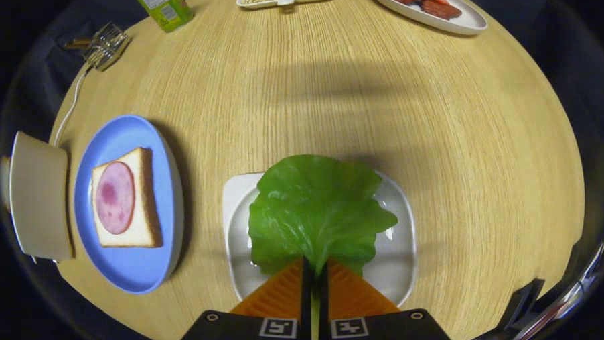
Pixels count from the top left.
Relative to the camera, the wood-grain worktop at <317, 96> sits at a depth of 186 millimetres.
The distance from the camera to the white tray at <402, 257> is 141 millimetres.
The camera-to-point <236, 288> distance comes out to 154 millimetres.
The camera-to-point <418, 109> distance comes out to 170 millimetres.
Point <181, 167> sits 191 millimetres from the camera.
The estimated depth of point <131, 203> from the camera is 159 millimetres.
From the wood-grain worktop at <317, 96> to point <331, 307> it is 180 millimetres.
